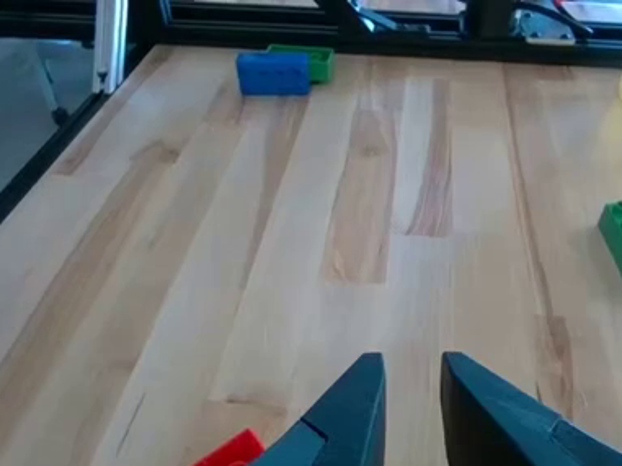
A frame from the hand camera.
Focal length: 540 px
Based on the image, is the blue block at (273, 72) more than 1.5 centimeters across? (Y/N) Y
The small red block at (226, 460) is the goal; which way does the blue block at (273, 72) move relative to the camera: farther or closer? Closer
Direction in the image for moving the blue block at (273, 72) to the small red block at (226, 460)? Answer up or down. Down
